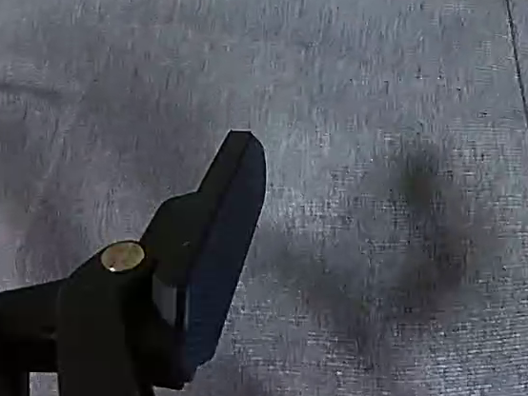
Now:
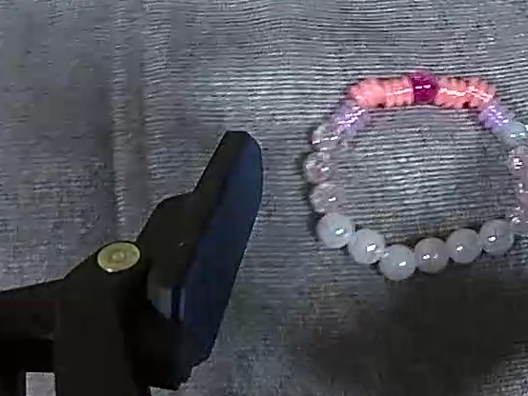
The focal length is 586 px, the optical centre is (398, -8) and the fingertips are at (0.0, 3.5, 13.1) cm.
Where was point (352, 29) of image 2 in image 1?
out of view
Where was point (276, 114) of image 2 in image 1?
out of view
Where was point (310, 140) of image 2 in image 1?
out of view
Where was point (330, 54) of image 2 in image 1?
out of view
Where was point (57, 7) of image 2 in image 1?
[463, 16]
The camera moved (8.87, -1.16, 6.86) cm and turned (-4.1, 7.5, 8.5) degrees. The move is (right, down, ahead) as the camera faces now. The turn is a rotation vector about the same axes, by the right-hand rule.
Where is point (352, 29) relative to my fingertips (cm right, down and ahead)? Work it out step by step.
In image 1: out of view, so can't triangulate
Estimated depth ~ 14.9 cm
Right of the camera = (x - centre x) * depth / focal length = (352 - 398) * 14.9 / 586 = -1.2 cm
Down from the camera = (y - centre y) * depth / focal length = (29 - (-8)) * 14.9 / 586 = 0.9 cm
Offset = (right, down, depth) - fingertips = (-1.2, 0.9, 14.9) - (0.0, 3.5, 13.1) = (-1.2, -2.6, 1.8) cm
Between the fingers? no
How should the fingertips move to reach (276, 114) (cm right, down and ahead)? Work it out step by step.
In image 1: out of view, so can't triangulate
Estimated depth ~ 13.3 cm
Right of the camera ~ -2.9 cm
Down from the camera ~ 2.9 cm
Offset = (right, down, depth) - fingertips = (-2.9, 2.9, 13.3) - (0.0, 3.5, 13.1) = (-2.9, -0.6, 0.2) cm
Between the fingers? maybe
